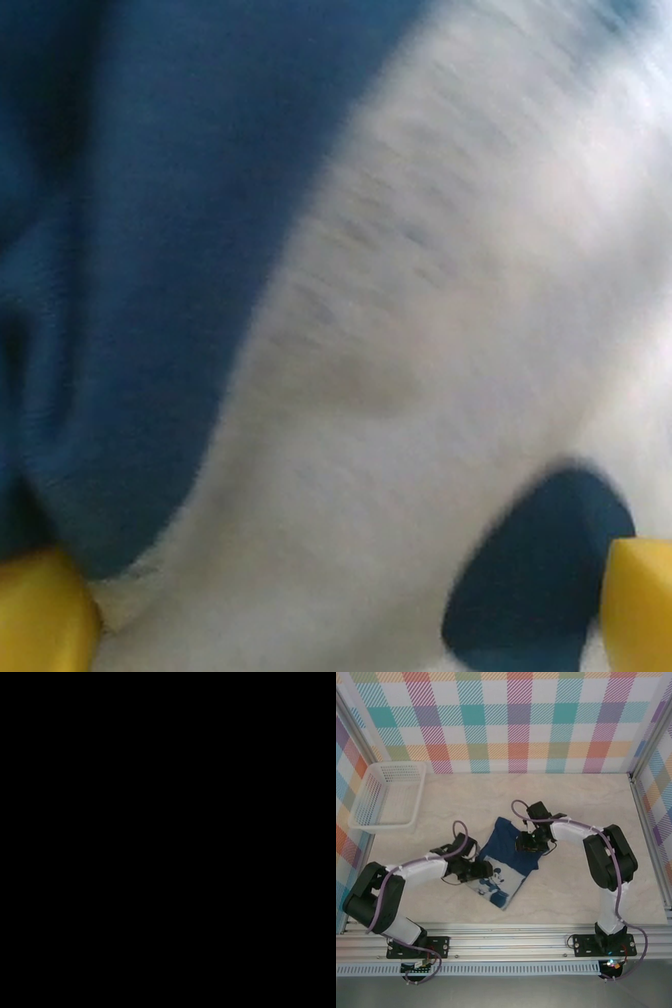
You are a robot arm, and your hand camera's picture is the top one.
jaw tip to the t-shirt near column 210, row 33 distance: 0.062 metres
